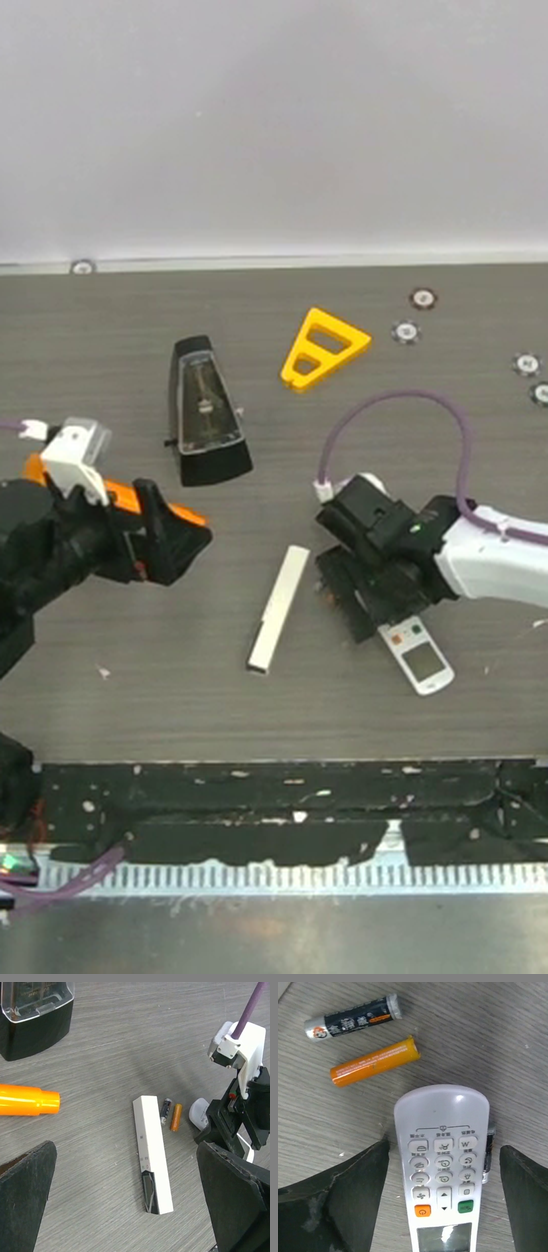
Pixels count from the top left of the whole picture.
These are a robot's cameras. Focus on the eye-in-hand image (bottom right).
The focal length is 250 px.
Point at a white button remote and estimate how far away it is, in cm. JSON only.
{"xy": [443, 1172], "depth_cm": 13.6}
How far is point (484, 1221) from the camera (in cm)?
19.5
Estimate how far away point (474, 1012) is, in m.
0.117
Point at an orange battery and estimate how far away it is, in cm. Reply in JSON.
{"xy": [375, 1061], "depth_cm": 11.6}
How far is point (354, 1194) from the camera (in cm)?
9.6
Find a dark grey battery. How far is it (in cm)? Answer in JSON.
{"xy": [353, 1018], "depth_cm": 10.6}
